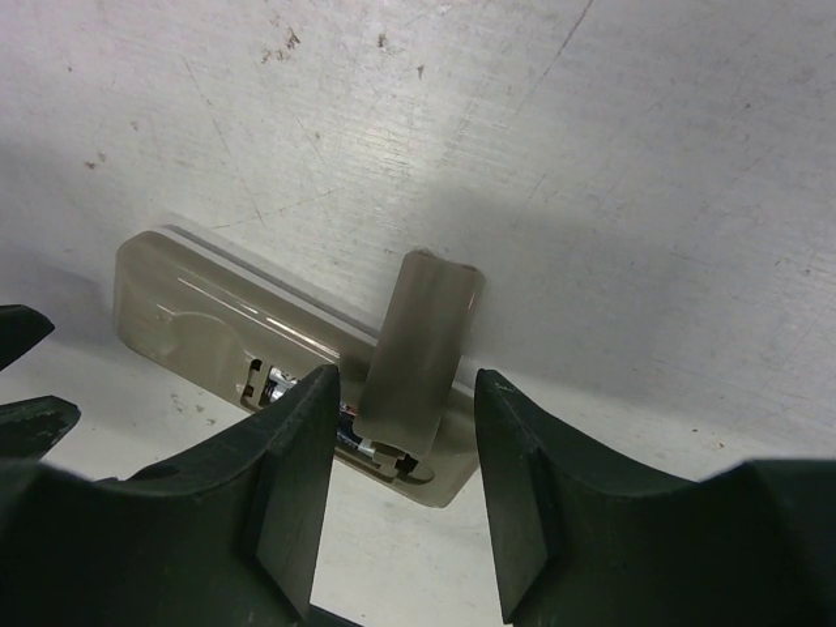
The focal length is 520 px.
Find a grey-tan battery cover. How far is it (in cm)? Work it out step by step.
Location: (421, 340)
Edge pixels: (386, 444), (449, 262)
Apparent span = sqrt((449 - 386)**2 + (444 - 262)**2) = 193 px
Actual span ~ 5.4 cm
Depth = focal length * actual span / apparent span = 520 * 5.4 / 193 = 14.5 cm
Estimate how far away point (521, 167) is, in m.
0.127
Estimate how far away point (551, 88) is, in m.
0.116
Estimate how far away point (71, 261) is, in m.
0.189
